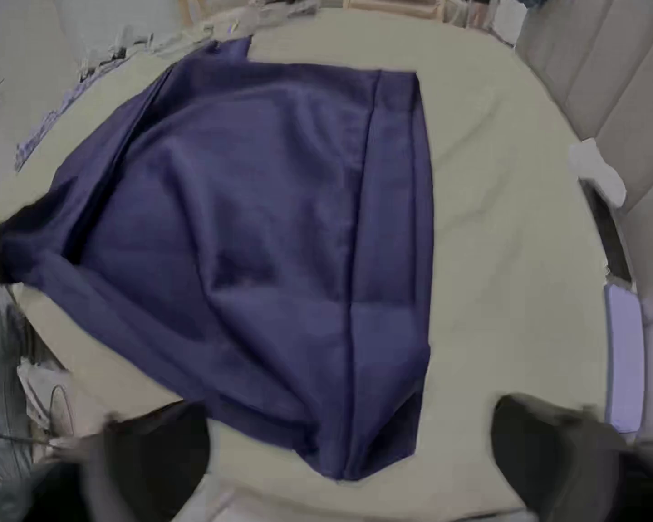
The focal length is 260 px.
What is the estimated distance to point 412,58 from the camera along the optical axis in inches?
14.40

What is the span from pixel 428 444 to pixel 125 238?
0.315 meters

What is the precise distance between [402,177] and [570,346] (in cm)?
22.6

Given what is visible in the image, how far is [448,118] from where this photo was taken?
27.2cm

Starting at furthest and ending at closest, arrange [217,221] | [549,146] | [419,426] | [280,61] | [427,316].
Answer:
[280,61]
[549,146]
[217,221]
[427,316]
[419,426]

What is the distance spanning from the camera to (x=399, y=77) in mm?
310

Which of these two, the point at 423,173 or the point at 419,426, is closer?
the point at 419,426

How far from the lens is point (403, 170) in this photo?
231 millimetres

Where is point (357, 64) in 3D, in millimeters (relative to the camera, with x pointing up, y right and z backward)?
(322, 42, -344)

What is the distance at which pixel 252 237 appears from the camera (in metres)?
0.204

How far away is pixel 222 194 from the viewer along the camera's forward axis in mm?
224

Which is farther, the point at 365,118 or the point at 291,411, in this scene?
the point at 365,118

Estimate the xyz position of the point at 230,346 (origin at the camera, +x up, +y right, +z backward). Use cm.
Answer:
(-6.1, -7.1, -17.5)

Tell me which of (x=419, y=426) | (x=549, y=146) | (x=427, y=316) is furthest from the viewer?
(x=549, y=146)

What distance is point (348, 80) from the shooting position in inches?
11.54

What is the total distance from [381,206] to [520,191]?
16.4 cm

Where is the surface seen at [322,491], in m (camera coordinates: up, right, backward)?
(-0.156, -0.007, -0.130)

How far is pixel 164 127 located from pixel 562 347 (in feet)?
1.687

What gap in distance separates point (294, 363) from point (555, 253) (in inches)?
10.23

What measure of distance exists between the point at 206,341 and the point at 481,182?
0.948ft

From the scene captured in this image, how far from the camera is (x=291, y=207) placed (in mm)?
216

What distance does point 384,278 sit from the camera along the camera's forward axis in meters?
0.186

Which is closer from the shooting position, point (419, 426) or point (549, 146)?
point (419, 426)
